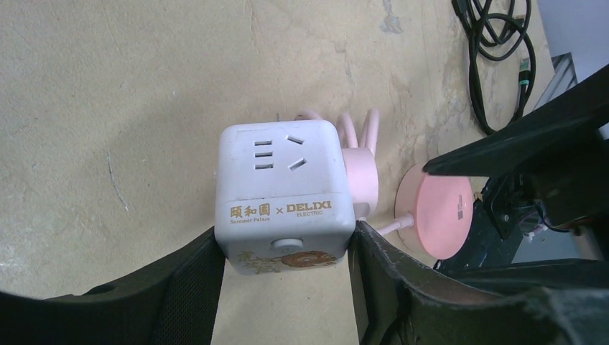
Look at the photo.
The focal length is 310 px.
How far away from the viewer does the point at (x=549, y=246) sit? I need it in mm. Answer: about 513 millimetres
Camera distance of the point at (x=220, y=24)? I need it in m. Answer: about 0.21 metres
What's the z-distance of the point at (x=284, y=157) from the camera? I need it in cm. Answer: about 13 centimetres
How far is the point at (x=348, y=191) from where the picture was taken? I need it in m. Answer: about 0.13 metres
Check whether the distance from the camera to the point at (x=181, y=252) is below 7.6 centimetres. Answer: no
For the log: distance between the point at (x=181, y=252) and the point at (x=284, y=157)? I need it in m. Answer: about 0.06 metres
